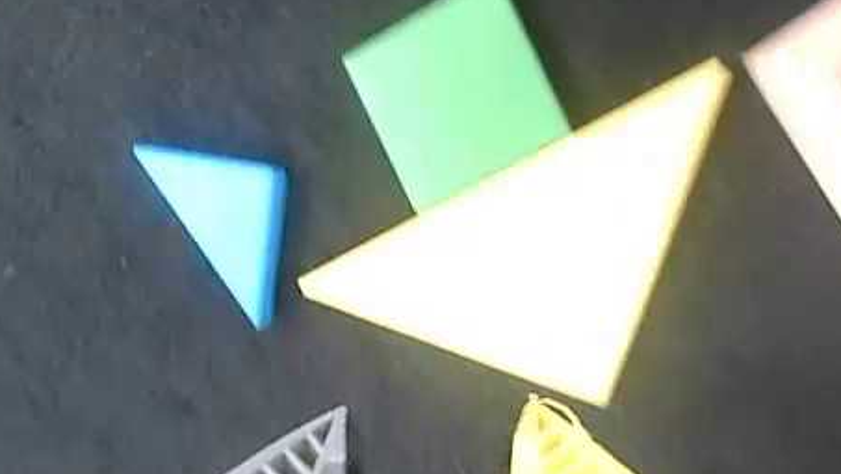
Question: What depth would a depth sensor at the camera report for the small blue triangle near (225, 212)?
Answer: Roughly 7.2 in.

Question: What depth would a depth sensor at the camera report for the green square?
Answer: Roughly 6.5 in.

Question: What depth would a depth sensor at the camera report for the large yellow triangle near (541, 261)?
Answer: Roughly 6.6 in.

Question: I need the width of the green square.
Answer: Roughly 1.4 in.

